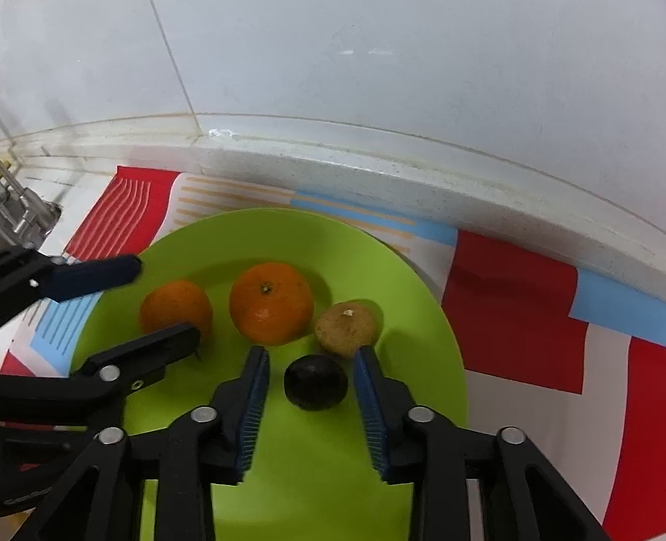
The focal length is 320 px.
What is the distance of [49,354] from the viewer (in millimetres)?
157

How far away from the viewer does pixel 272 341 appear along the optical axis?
14.5 cm

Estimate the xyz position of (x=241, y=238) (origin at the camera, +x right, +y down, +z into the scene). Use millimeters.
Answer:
(-53, -19, 179)

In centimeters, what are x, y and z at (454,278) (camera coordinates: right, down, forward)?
(6.7, 0.5, 16.6)

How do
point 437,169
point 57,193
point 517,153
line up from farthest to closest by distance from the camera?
point 57,193 → point 437,169 → point 517,153

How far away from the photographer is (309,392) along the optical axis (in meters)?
0.110

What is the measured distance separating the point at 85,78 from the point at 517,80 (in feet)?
1.019

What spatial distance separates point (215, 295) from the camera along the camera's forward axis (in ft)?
0.563

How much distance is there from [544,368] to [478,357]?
44 mm

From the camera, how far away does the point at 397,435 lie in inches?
2.70

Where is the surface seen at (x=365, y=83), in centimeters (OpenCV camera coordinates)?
(1.8, -9.3, 13.8)

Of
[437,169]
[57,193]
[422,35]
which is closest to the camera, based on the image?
[422,35]

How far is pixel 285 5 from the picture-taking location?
0.109 meters

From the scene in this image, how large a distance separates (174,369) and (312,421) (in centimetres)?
8.0

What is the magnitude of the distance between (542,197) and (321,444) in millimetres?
173

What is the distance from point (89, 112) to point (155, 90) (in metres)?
0.115

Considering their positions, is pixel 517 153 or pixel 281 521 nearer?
pixel 281 521

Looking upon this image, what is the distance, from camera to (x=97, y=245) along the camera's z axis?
7.90 inches

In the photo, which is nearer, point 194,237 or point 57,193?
point 194,237

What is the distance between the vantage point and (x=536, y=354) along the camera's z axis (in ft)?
0.480

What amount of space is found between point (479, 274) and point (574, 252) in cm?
6.6

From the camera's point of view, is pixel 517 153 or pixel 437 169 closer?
pixel 517 153

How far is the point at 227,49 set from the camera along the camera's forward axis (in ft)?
0.452
